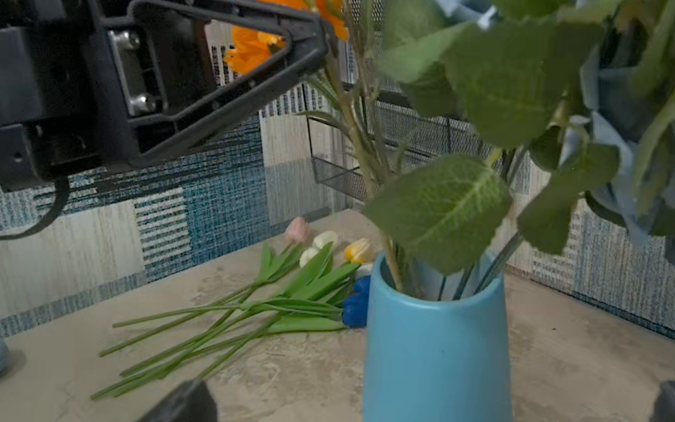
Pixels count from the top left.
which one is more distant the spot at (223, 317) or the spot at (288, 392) The spot at (223, 317).
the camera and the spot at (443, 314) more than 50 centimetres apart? No.
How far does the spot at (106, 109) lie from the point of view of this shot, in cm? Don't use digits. Eighteen centimetres.
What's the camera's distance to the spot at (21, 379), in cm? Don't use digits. Fifty-eight centimetres.
